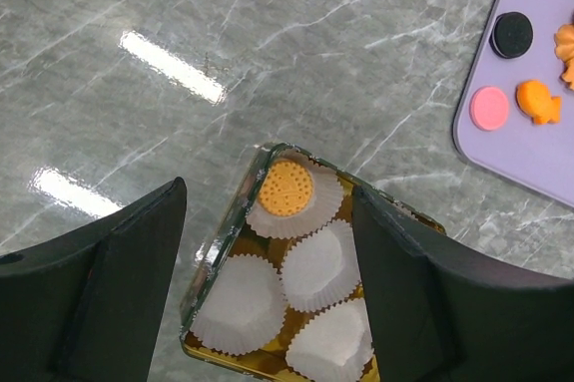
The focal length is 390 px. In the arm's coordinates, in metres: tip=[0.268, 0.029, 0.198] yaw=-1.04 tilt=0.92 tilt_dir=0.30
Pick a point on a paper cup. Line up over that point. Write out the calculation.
Paper cup: at (320, 267)
Going straight down, the gripper lands at: (212, 165)
Error right in the image ≈ 0.089 m
Error up in the image ≈ -0.085 m
Image right, in the arm's axes = (cos(yaw), sin(yaw)) = (cos(-1.04), sin(-1.04)) = (0.506, -0.862)
Image up, in the arm's axes = (-sin(yaw), cos(yaw)) = (0.862, 0.506)
Move = error right × image right + error up × image up = 0.089 × (0.506, -0.862) + (-0.085) × (0.862, 0.506) = (-0.028, -0.120) m
Target = tip + move = (0.268, 0.029) + (-0.028, -0.120) = (0.240, -0.091) m
Length of the move = √((-0.028)² + (-0.120)²) = 0.123 m
Lined up already (within 0.02 m)? 0.123 ≥ 0.02, so no
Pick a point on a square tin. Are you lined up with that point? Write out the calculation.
Square tin: at (226, 241)
Going straight down, the gripper lands at: (212, 165)
Error right in the image ≈ 0.005 m
Error up in the image ≈ -0.054 m
Image right, in the arm's axes = (cos(yaw), sin(yaw)) = (cos(-1.04), sin(-1.04)) = (0.506, -0.862)
Image up, in the arm's axes = (-sin(yaw), cos(yaw)) = (0.862, 0.506)
Move = error right × image right + error up × image up = 0.005 × (0.506, -0.862) + (-0.054) × (0.862, 0.506) = (-0.044, -0.032) m
Target = tip + move = (0.268, 0.029) + (-0.044, -0.032) = (0.224, -0.003) m
Length of the move = √((-0.044)² + (-0.032)²) = 0.054 m
Lined up (within 0.02 m)? 0.054 ≥ 0.02, so no
